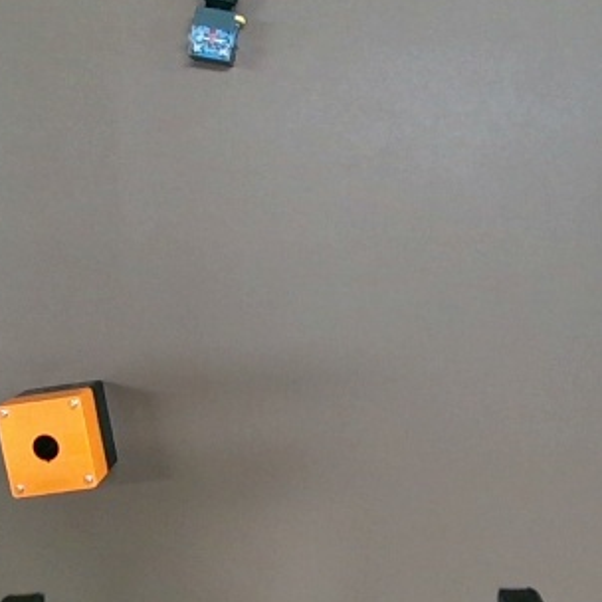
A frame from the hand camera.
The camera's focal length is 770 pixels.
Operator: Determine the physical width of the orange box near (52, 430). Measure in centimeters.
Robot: ~8.6 centimeters.
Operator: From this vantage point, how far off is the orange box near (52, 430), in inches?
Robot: ~24.3 inches.
